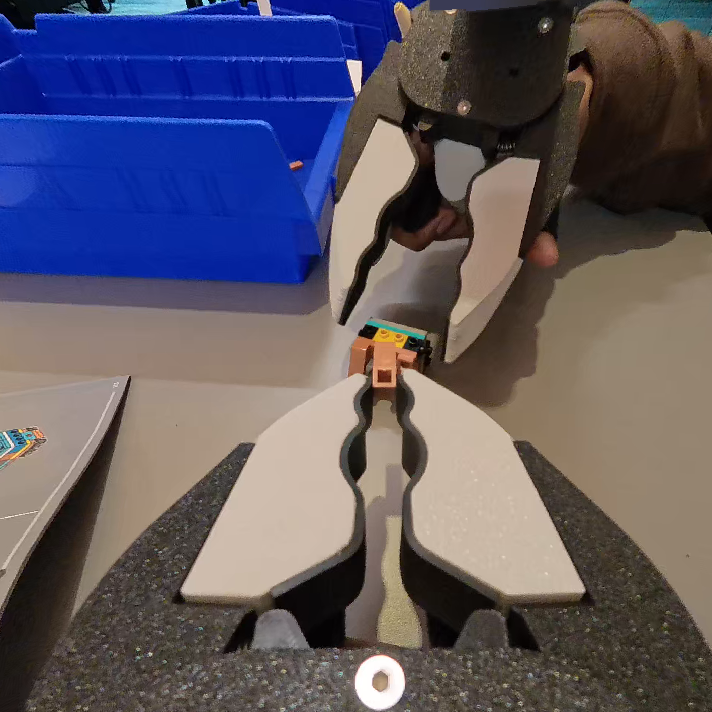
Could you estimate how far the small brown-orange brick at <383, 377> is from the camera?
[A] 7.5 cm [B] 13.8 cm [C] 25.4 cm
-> B
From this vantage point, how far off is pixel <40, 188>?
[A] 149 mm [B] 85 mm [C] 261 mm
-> C
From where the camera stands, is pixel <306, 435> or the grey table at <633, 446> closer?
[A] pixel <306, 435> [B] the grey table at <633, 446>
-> A
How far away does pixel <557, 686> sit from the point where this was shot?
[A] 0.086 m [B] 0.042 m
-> B
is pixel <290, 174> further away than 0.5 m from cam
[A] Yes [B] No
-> B
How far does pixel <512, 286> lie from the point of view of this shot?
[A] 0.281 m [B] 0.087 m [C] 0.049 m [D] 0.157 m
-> A
